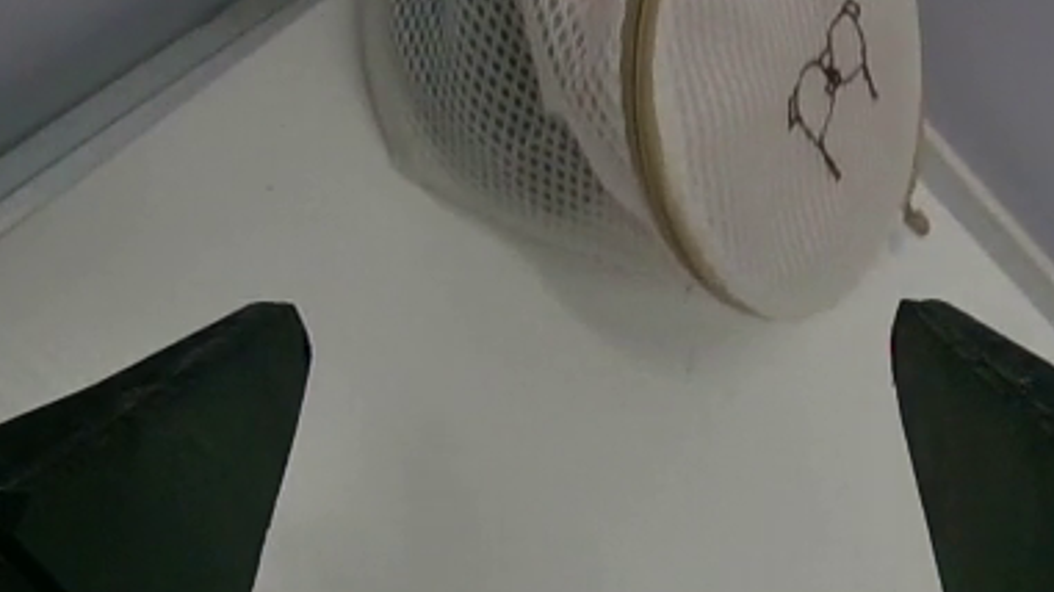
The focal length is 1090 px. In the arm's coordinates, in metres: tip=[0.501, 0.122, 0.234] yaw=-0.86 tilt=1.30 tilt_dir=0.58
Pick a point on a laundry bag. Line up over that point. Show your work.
Laundry bag: pixel (659, 56)
Going straight down, the gripper lands at: (321, 496)
Offset right in the picture: about 0.052 m
Offset up in the picture: about 0.097 m
Picture right, in the arm's axes = (cos(yaw), sin(yaw)) = (cos(-0.86), sin(-0.86)) = (0.652, -0.758)
Picture up, in the arm's axes = (-sin(yaw), cos(yaw)) = (0.758, 0.652)
Move = offset right * picture right + offset up * picture up = 0.052 * (0.652, -0.758) + 0.097 * (0.758, 0.652) = (0.107, 0.024) m
Target = tip + move = (0.501, 0.122) + (0.107, 0.024) = (0.608, 0.146) m
Distance to move = sqrt(0.107^2 + 0.024^2) = 0.110 m
Lined up before the move (within 0.02 m)? 0.110 >= 0.02, so no
